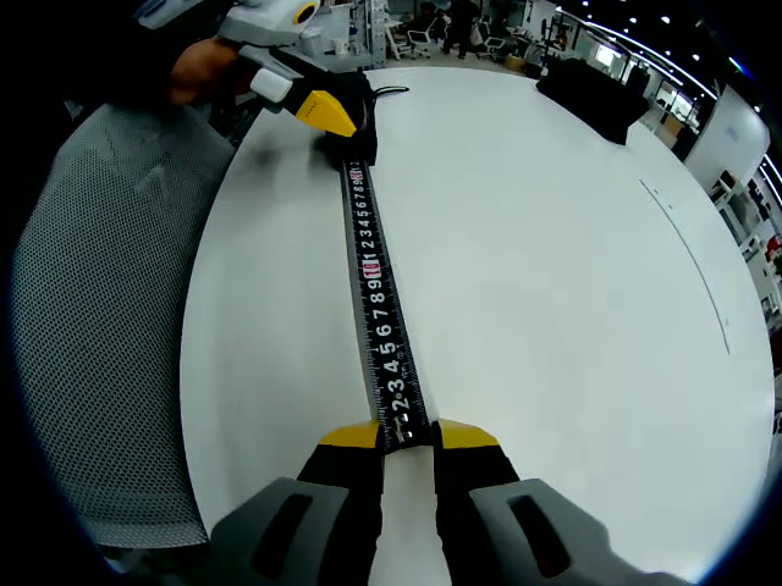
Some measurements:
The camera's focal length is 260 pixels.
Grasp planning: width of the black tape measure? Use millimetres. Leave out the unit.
26
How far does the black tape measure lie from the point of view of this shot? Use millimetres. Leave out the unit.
135
